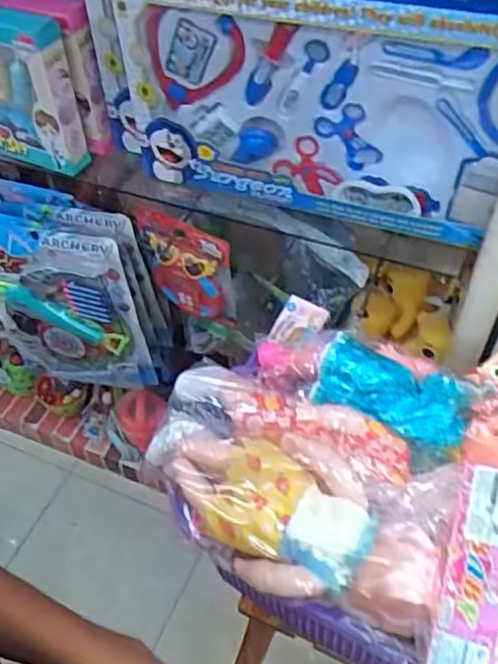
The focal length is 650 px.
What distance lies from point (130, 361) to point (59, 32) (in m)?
0.60

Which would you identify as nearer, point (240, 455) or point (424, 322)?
point (240, 455)

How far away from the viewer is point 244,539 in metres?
0.55

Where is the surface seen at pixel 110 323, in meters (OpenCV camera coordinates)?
(-0.249, -0.016, 1.157)

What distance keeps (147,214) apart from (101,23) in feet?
0.96

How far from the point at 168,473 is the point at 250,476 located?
0.08 metres

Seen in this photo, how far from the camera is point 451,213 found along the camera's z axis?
769 millimetres

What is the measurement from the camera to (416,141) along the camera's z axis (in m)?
0.73

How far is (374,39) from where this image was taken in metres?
0.65

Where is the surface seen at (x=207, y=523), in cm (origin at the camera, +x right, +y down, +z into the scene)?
(-3.7, 16.9, 57.2)

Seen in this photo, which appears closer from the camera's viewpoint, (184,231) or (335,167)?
(335,167)

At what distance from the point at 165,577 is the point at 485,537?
1.07m

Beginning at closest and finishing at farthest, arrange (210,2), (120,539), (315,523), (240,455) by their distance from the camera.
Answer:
(315,523) → (240,455) → (210,2) → (120,539)

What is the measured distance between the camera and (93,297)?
1116 mm

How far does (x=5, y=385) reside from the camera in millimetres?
1611

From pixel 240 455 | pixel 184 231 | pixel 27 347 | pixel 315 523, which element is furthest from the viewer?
pixel 27 347

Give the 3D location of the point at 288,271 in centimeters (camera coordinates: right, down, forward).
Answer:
(6.4, -9.7, 104.1)

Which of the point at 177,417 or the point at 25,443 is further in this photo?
the point at 25,443

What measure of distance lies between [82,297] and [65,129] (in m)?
0.34

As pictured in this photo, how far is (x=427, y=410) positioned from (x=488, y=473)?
10.4cm

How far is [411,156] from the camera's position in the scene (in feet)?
2.44

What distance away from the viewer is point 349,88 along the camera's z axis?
0.70 m

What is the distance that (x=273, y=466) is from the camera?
0.57 metres
